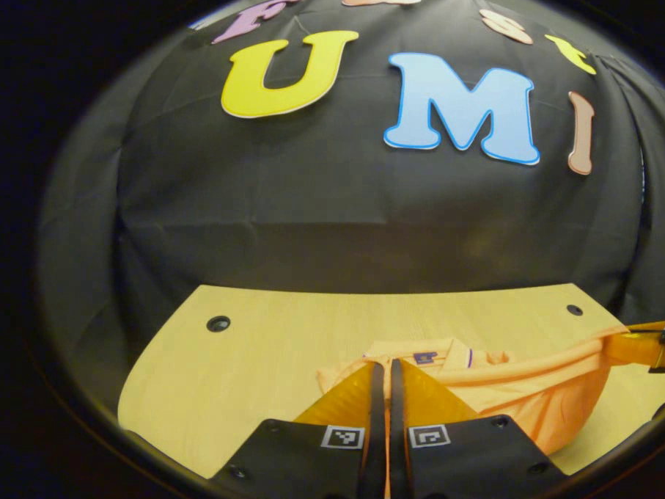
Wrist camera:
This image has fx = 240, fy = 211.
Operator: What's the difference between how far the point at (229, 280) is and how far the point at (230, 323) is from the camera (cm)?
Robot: The gap is 14.0 cm.
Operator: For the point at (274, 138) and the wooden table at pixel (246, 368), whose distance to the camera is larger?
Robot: The point at (274, 138).
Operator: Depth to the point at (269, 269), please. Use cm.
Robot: 56.3 cm from the camera.
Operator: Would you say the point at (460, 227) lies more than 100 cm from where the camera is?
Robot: Nope
